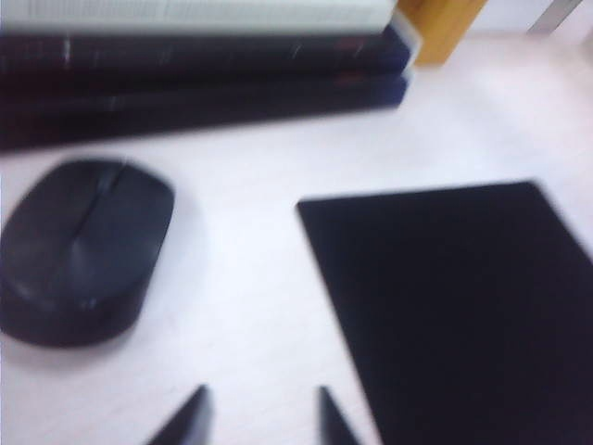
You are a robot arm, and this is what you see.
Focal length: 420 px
Q1. Quick one: depth of the black mouse, in cm?
A1. 17 cm

Q2. Left or right of the gripper: the black mouse?
A2. left

